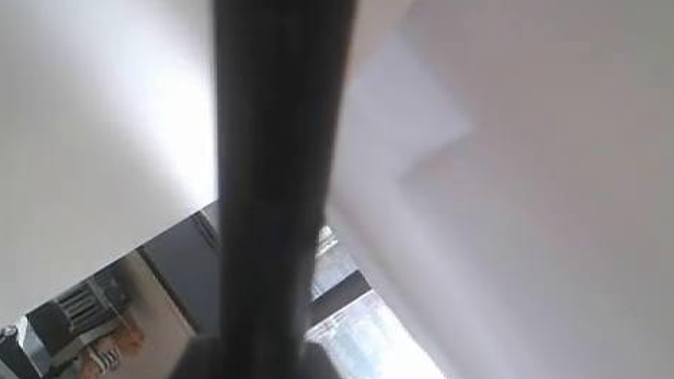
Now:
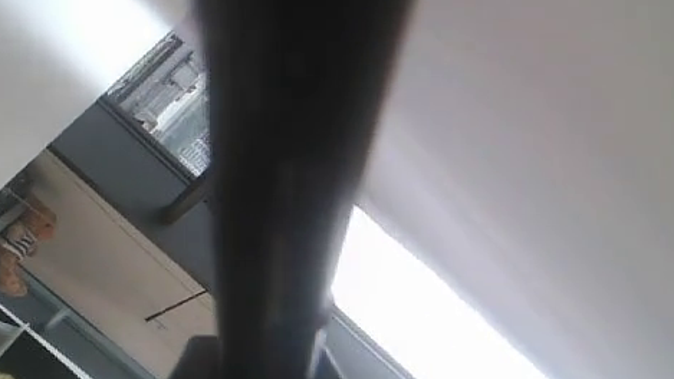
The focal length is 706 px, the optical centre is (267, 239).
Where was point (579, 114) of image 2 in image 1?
[669, 283]
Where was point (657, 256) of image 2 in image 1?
out of view
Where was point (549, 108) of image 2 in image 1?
[640, 274]
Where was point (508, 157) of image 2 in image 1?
[599, 318]
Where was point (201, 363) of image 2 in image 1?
on the gripper
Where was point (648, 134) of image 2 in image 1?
out of view
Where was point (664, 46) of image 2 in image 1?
out of view
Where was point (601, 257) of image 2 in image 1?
out of view
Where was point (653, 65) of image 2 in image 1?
out of view
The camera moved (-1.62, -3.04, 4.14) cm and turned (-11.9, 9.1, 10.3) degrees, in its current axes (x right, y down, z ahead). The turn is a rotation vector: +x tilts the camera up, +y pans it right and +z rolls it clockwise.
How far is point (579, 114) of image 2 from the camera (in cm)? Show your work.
Same point in image 1: (669, 283)
Lens distortion: small
Without the rotation = (669, 283) rotated by (11.9, -9.1, -10.3) degrees = (526, 79)
Shift in x = 526 − 579 = -53 px
Pixels from centre = 526 − 267 = 259 px
Depth = (focal length × move right − pixels from centre × move ahead) / shift = (706 × (-1.62) − 259 × 4.14) / (-53) = (-1143.72 − 1072.26) / (-53) = -2215.98 / (-53) = 41.8 cm
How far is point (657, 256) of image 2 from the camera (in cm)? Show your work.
Same point in image 1: out of view, so can't triangulate
Depth ≈ 46.6 cm
